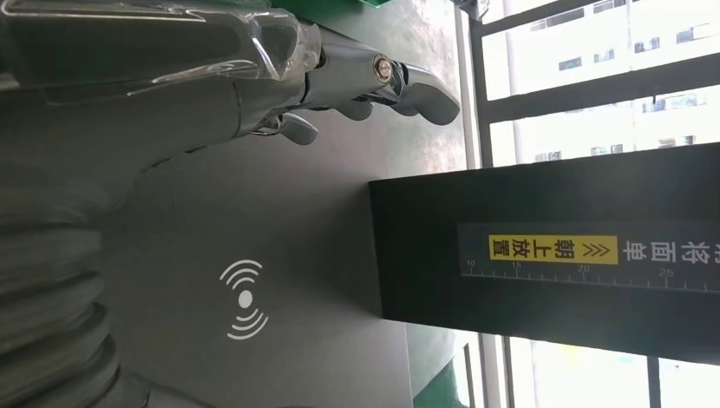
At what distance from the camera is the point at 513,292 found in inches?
11.86

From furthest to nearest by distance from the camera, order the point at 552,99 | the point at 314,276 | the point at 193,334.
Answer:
the point at 552,99, the point at 314,276, the point at 193,334

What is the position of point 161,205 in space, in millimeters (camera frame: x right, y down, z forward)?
(-107, 1, 202)

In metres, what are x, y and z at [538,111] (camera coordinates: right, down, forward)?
(1.110, -0.575, 2.314)

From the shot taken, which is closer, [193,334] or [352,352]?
[193,334]

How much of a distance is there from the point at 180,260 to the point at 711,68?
248.0cm

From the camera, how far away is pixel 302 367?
0.29 metres

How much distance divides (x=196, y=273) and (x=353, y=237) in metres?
0.17

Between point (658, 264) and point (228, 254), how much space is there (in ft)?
0.92

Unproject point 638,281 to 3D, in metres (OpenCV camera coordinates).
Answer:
(0.189, 0.053, 0.248)

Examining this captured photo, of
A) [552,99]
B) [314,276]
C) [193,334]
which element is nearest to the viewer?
[193,334]

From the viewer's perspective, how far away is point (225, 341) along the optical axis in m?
0.23

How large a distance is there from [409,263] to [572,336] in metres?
0.15

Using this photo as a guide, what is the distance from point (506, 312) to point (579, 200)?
10.7cm

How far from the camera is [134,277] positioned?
0.615 ft

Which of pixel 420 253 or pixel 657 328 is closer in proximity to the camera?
pixel 657 328

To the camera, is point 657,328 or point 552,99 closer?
point 657,328

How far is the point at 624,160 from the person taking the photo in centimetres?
24.9

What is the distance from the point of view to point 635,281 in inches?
9.83

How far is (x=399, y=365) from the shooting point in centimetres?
41.5

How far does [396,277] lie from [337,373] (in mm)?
105

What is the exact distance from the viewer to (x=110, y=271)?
0.583ft

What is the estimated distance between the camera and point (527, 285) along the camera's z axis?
0.963 feet
